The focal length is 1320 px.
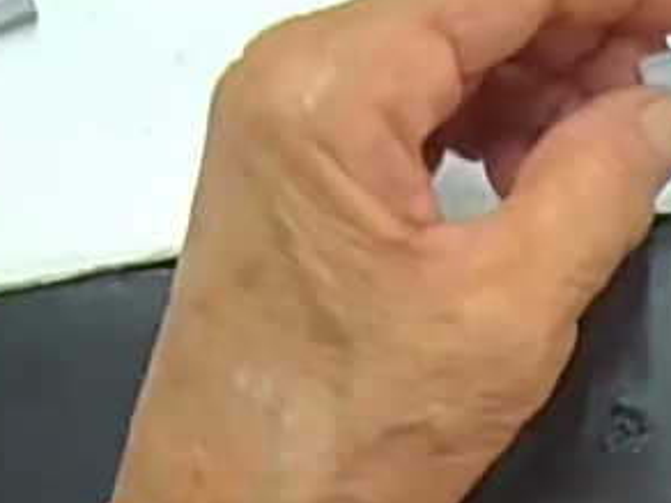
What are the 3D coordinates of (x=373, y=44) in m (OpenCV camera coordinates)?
(0.005, -0.027, 0.172)

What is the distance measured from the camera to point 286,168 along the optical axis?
0.170 metres

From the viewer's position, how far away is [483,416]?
172 millimetres

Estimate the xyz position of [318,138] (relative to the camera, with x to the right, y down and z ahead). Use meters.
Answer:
(-0.002, -0.014, 0.167)

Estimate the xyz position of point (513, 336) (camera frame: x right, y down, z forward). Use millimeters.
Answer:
(23, 11, 170)

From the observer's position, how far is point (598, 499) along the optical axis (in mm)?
242

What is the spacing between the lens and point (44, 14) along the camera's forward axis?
276 mm

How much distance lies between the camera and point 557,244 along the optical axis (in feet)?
0.584

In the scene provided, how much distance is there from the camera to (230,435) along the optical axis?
0.172 meters

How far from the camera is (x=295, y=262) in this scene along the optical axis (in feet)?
0.560

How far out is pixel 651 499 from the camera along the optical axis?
0.786 ft

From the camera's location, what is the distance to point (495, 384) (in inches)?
6.69
